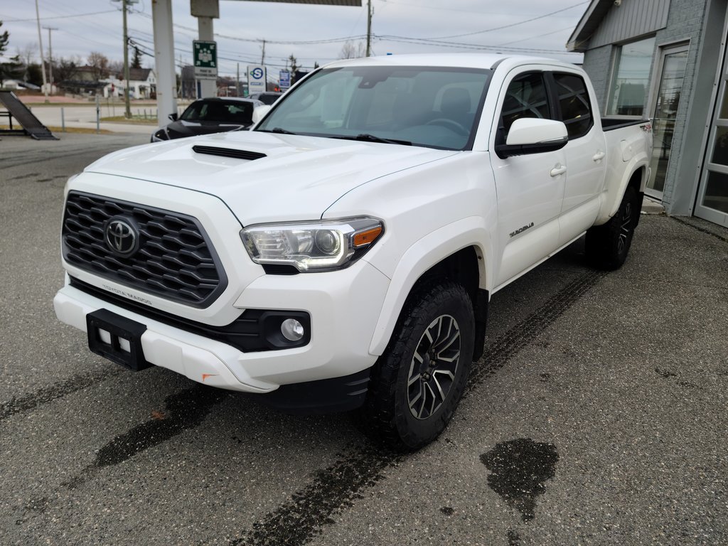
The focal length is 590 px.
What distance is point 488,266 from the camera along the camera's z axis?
3068 mm

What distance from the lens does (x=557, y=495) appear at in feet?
8.38

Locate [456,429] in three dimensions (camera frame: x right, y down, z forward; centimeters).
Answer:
(48, 81, 306)

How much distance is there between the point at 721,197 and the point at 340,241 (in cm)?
796

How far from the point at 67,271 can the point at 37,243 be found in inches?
161

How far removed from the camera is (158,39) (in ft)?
48.4

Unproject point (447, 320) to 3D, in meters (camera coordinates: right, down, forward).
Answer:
(0.39, 0.22, 2.81)

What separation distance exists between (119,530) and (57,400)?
1.21 metres

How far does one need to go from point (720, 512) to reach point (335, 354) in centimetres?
175

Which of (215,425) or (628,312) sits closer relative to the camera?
(215,425)

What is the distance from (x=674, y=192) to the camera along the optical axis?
8.78 m

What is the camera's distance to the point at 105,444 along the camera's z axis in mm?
2832

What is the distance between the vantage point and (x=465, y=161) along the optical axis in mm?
2959

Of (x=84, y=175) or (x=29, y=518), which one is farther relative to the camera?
(x=84, y=175)

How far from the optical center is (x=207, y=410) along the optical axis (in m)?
3.15

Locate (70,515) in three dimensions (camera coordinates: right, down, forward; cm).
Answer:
(-116, 96, 235)

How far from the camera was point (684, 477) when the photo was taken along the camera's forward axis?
2.70 metres

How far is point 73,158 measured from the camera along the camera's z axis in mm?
13281

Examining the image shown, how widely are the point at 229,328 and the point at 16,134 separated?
65.5 feet

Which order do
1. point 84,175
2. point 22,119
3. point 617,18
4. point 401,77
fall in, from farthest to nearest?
1. point 22,119
2. point 617,18
3. point 401,77
4. point 84,175

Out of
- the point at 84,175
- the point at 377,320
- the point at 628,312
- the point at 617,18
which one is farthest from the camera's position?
the point at 617,18

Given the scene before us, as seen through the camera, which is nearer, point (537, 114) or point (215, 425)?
point (215, 425)

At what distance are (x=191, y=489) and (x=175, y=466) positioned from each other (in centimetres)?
19
